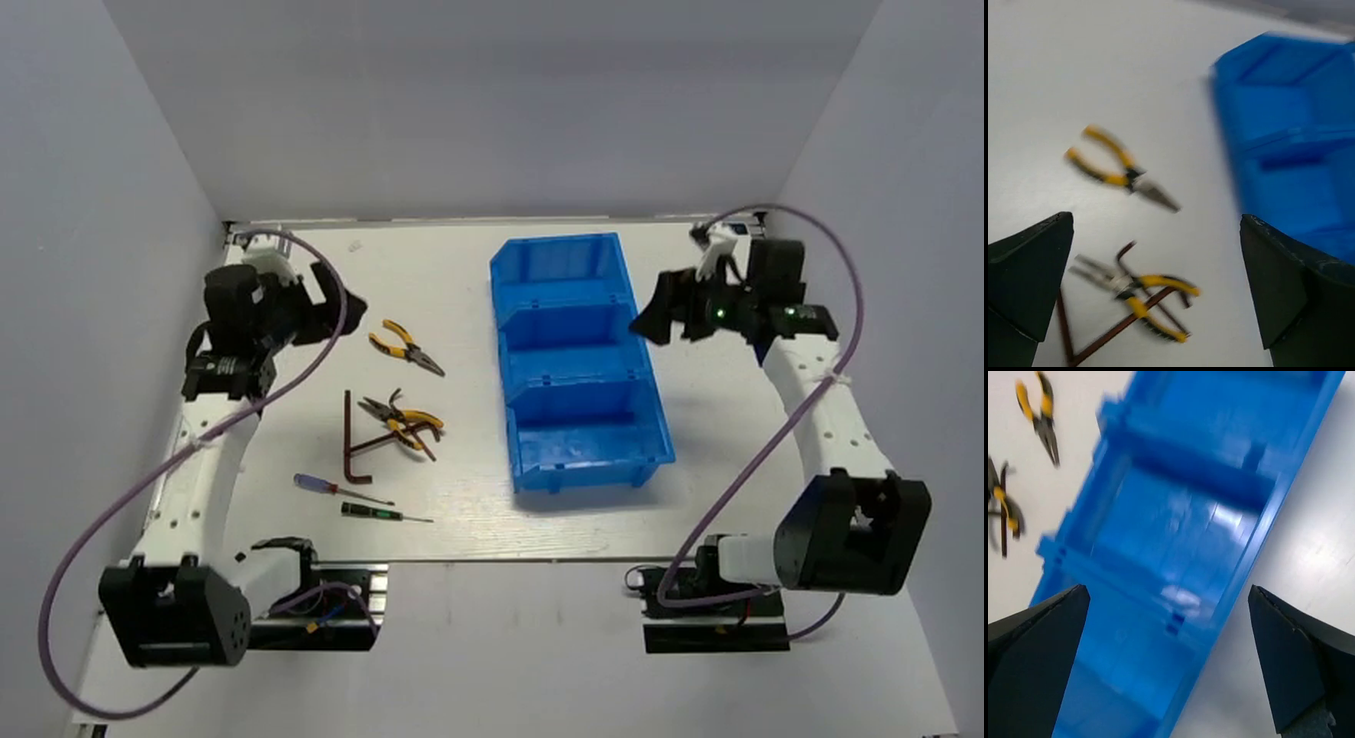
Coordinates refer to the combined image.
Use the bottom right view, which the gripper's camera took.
**Question:** From where this photo was taken, how far away is the point at column 1223, row 436?
**Answer:** I'd say 261 mm.

**Question:** Say the depth of the bin seen at column 1173, row 524.
**Answer:** 377 mm from the camera.

**Question:** Depth reading at the point at column 1272, row 463?
**Answer:** Roughly 241 mm from the viewpoint.

**Question:** With the point at column 1322, row 668 as zero, what's the depth of the point at column 1177, row 680?
**Answer:** About 277 mm further away.

**Question:** Next: the point at column 1229, row 650 or the point at column 1005, row 583, which is closer to the camera?
**Answer:** the point at column 1229, row 650

**Question:** Range to the point at column 1189, row 712?
**Answer:** The camera is 344 mm from the point at column 1189, row 712.

**Question:** Find the distance between the bin seen at column 1173, row 524 and the point at column 1272, row 463.
**Answer:** My estimate is 161 mm.

